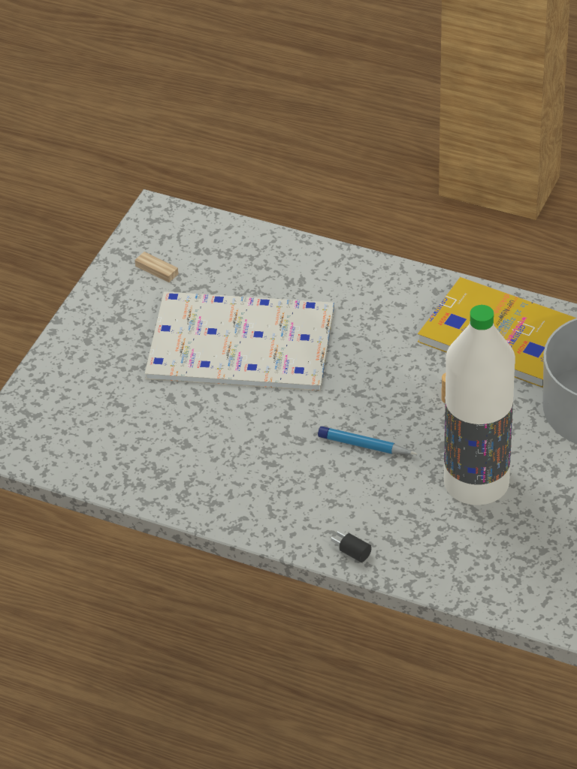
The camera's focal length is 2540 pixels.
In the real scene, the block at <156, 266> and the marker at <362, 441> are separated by 1.5 ft, point to point.
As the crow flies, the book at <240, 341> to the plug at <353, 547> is 1.4 ft.
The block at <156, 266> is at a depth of 12.2 ft.
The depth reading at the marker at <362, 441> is 11.3 ft.
